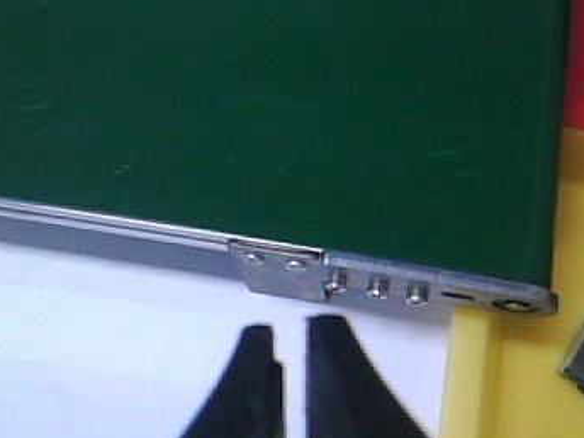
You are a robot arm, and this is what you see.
Quick sanity check: pixel column 527, row 270 more than 24 in out from the camera? Reply YES or NO.
Answer: NO
Along the viewing direction, how far away is pixel column 257, row 65?
Answer: about 12.5 in
Looking at this photo, what's the depth of pixel column 247, row 357?
Answer: about 4.0 in
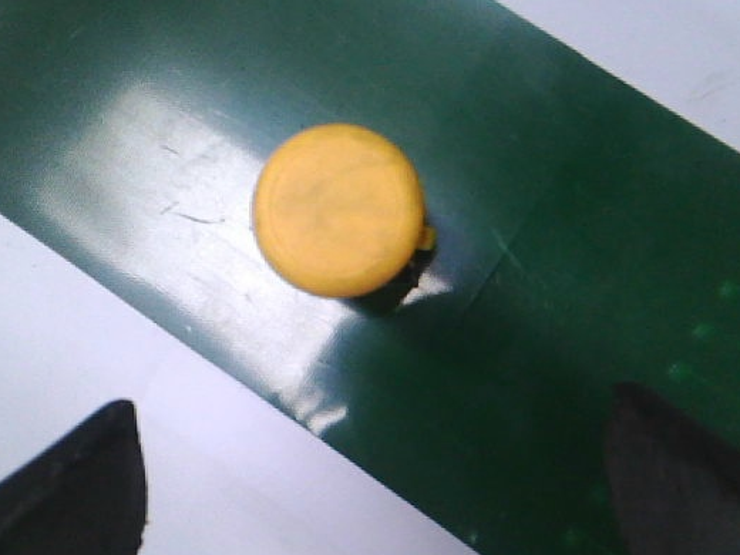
Quick sanity check: pixel column 498, row 46 more than 4 in out from the camera? Reply YES or NO.
Answer: YES
Along the viewing direction, how far away is pixel column 467, row 443?
Answer: about 8.6 in
Looking at this photo, what's the depth of pixel column 115, row 370?
Answer: about 11.8 in
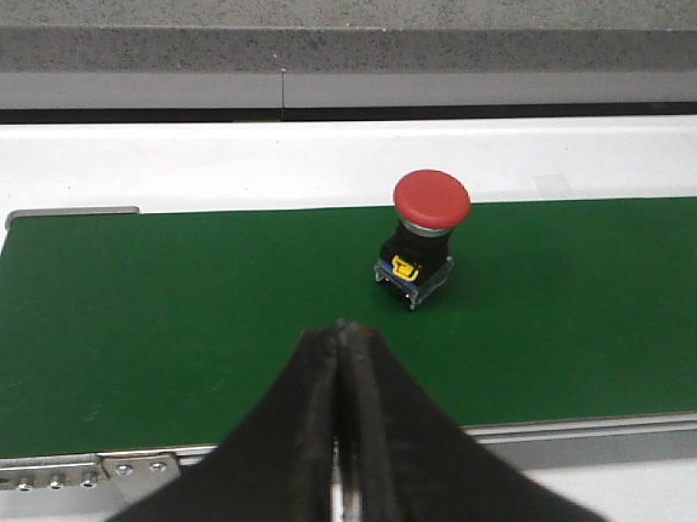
Quick sanity check: pixel column 96, row 284 more than 30 in out from the camera? Reply YES or NO.
Answer: NO
Along the viewing direction, how far away is pixel column 556, row 205?
Answer: about 15.6 in
Looking at this photo, what's the depth of pixel column 70, row 354?
Answer: about 12.2 in
